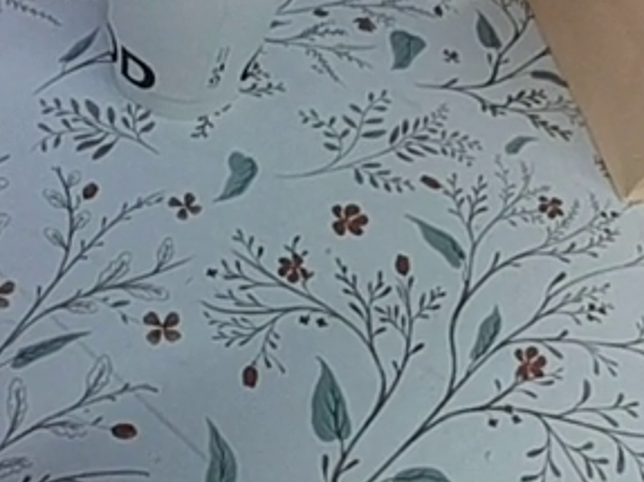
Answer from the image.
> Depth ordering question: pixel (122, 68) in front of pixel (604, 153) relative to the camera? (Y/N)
Y
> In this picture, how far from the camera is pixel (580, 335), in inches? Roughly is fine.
13
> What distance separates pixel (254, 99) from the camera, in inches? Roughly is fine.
14
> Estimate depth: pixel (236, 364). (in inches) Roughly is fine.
11
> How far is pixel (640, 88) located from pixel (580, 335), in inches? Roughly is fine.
5
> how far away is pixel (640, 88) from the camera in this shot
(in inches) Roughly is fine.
14
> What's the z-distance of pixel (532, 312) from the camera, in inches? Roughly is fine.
13
